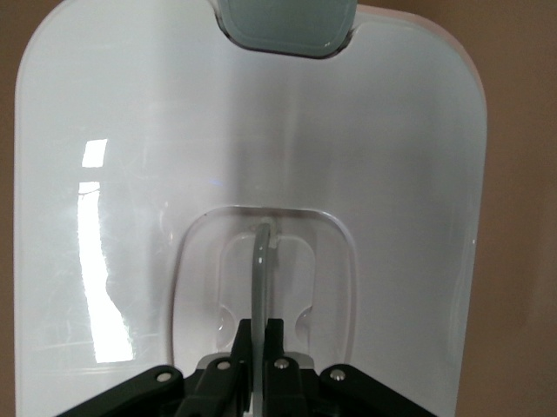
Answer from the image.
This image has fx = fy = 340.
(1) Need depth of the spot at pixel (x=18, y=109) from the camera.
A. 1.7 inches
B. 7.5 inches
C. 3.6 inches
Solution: B.
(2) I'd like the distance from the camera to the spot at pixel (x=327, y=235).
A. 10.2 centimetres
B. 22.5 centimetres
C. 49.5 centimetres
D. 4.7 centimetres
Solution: B.
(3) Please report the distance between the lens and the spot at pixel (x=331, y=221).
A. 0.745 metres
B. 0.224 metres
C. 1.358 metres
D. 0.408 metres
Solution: B.
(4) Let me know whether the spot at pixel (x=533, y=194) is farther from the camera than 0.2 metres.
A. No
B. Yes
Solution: B.
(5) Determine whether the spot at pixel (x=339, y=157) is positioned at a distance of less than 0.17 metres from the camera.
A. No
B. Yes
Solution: A.
